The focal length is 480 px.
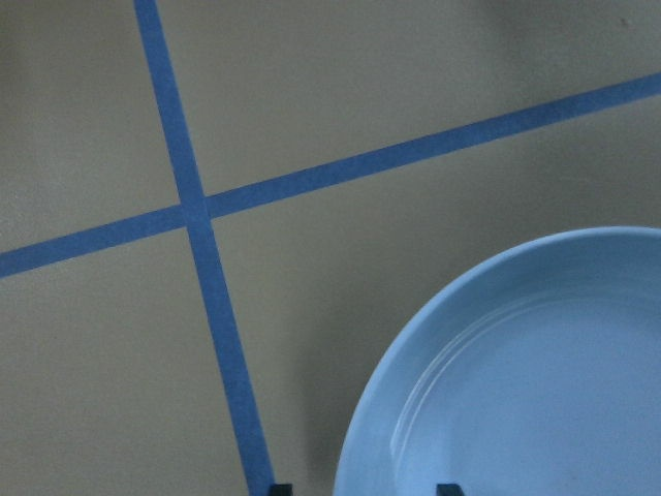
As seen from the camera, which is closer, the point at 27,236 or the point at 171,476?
the point at 171,476

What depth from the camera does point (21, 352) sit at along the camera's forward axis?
0.195 meters

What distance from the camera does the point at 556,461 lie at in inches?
7.19

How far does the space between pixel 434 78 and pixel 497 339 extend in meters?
0.121

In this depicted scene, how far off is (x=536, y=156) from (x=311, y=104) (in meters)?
0.104

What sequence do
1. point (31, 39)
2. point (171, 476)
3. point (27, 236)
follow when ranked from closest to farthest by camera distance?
point (171, 476) → point (27, 236) → point (31, 39)

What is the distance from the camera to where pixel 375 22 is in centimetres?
22.8

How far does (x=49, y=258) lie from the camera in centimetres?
20.3

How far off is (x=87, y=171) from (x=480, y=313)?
179 millimetres

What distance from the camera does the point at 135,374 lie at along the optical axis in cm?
19.3

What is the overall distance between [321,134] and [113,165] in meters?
0.093

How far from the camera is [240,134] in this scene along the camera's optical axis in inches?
8.47

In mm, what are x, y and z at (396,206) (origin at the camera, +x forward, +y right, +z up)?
(209, 29, 19)

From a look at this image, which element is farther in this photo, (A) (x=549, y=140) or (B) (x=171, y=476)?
(A) (x=549, y=140)

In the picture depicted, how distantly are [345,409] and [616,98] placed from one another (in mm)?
185

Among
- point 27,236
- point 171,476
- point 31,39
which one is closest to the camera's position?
point 171,476

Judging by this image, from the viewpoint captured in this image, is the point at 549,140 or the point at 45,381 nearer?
the point at 45,381

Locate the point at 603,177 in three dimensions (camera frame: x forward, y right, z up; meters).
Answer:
(0.211, 0.121, 0.032)

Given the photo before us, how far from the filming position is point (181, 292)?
20.0 cm

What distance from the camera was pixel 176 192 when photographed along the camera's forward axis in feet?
0.687

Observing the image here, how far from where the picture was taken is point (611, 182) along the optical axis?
211mm

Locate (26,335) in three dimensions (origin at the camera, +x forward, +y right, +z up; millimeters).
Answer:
(196, -125, -35)
